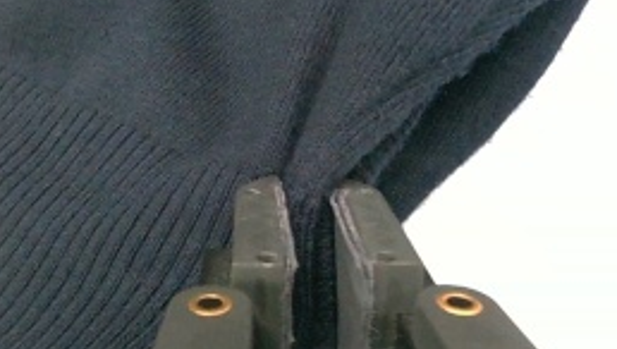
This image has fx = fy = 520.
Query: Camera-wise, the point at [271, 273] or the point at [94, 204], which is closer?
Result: The point at [271, 273]
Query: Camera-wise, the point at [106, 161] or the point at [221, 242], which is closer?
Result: The point at [221, 242]
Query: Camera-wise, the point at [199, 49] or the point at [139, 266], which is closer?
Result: The point at [139, 266]
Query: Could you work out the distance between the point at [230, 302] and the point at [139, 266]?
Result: Roughly 1.6 in
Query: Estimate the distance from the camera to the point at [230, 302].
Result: Roughly 2.7 in
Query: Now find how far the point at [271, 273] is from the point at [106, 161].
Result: Roughly 2.6 in
